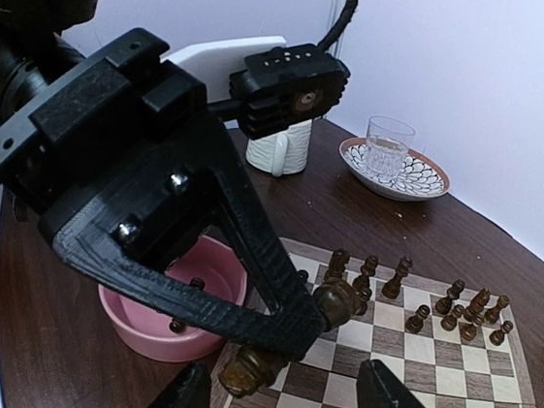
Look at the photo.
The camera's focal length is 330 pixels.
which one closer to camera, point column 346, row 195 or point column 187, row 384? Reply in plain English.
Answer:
That's point column 187, row 384.
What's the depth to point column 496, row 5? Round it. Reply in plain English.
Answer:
Somewhere near 42 cm.
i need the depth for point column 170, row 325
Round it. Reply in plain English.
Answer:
Looks like 25 cm.
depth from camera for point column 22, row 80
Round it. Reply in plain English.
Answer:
Close to 10 cm.
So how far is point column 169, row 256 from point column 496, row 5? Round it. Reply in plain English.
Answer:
Straight line: 65 cm.
